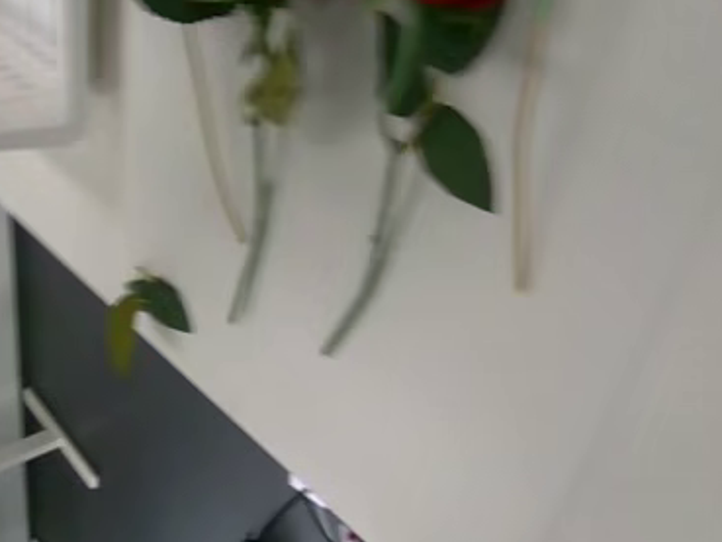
<question>Horizontally in the camera view, the space between the stem seen at (198, 75) and the green leaf seen at (447, 143) lies on which side of the stem seen at (198, 75), left or right?</question>
<answer>right</answer>
<question>Which side of the green leaf seen at (447, 143) is the stem seen at (198, 75) on, right or left?</question>
<answer>left</answer>
